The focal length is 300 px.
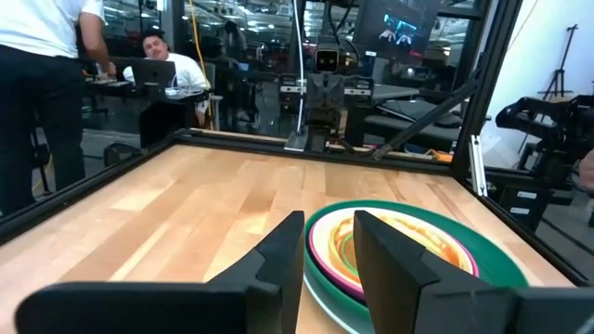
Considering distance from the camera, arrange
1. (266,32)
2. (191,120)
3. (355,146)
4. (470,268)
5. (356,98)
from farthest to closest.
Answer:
1. (266,32)
2. (191,120)
3. (355,146)
4. (356,98)
5. (470,268)

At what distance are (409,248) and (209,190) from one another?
1.681 feet

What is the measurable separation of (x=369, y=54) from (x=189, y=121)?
1624 millimetres

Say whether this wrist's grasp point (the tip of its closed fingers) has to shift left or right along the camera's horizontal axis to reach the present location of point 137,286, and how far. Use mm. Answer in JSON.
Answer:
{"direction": "left", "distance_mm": 29}

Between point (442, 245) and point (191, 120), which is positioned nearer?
point (442, 245)

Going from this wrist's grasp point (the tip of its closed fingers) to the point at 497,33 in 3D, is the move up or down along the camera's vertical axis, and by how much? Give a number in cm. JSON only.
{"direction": "up", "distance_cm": 31.6}

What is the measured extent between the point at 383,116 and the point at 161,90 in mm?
1509

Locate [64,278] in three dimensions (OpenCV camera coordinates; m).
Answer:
(-0.245, 0.114, 0.310)

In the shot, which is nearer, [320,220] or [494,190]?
[320,220]

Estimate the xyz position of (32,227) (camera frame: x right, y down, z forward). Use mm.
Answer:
(-347, 75, 385)

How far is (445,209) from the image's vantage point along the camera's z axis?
58.8 cm

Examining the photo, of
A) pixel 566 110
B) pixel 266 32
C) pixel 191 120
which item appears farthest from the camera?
pixel 266 32

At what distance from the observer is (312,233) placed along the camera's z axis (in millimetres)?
388

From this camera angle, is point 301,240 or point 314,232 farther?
point 314,232

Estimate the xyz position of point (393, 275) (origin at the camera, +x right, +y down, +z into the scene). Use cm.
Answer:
(2.2, 2.5, 7.0)

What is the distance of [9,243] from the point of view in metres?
0.354

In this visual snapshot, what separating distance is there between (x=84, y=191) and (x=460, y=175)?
2.628ft

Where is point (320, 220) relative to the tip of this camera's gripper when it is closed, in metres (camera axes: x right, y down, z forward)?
(0.019, 0.050, 0.305)

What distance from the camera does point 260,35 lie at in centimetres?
317.3

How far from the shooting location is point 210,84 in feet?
8.290

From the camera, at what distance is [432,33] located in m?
1.418

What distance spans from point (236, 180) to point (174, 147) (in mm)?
246

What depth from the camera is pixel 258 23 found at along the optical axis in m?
3.146

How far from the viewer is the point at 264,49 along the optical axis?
3.205 meters

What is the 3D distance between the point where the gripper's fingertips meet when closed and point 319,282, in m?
0.230

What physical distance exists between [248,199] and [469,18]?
3.450m

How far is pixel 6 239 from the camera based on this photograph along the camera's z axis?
35.7cm
